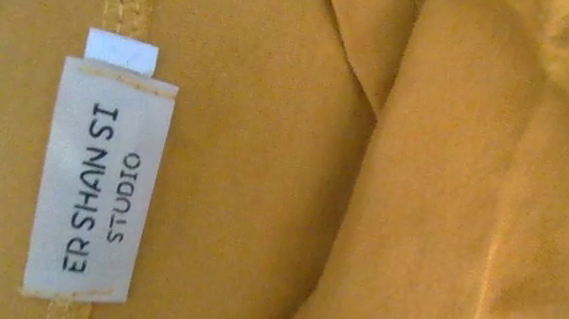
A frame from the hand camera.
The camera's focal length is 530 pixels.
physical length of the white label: 1.7 inches
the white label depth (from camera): 3.3 inches
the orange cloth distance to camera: 3.8 inches
